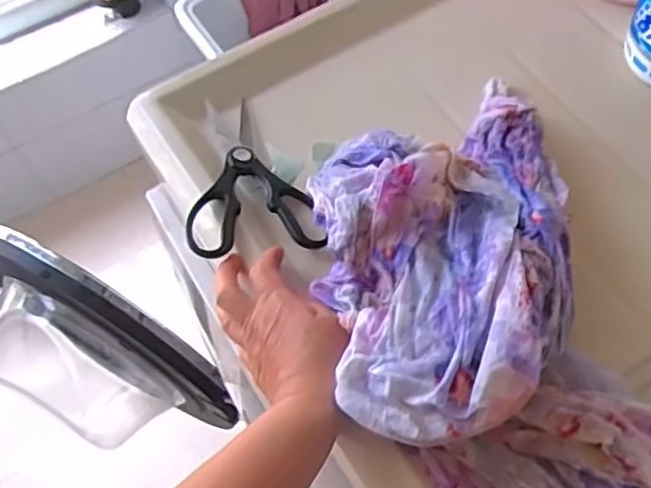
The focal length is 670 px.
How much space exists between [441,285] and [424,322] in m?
0.031

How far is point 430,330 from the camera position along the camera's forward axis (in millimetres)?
430

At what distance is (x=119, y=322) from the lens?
2.978 ft

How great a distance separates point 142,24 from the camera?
5.581 feet

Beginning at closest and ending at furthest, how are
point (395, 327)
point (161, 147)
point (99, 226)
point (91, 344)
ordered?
point (395, 327), point (161, 147), point (91, 344), point (99, 226)

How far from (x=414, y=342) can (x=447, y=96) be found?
1.011ft

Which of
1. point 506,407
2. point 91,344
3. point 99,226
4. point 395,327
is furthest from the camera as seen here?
point 99,226

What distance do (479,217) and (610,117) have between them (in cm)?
23.5

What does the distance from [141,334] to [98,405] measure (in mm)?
264

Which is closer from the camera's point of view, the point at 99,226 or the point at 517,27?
the point at 517,27

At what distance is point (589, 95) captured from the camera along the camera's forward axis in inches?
24.98

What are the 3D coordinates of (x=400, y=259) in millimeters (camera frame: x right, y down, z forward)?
(53, 11, 467)

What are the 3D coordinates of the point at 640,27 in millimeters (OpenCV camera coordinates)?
(289, -197, 600)

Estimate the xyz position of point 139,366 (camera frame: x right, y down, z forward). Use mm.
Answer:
(-259, 175, 968)

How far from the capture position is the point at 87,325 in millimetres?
927

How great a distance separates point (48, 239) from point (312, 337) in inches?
56.49

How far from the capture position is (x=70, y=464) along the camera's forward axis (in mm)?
1520

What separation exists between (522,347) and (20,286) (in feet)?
2.580

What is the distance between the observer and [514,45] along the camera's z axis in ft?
2.203

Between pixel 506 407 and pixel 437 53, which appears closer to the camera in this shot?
pixel 506 407

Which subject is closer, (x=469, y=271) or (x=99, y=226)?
(x=469, y=271)

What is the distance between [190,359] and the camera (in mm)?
970

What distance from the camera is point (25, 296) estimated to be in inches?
38.17
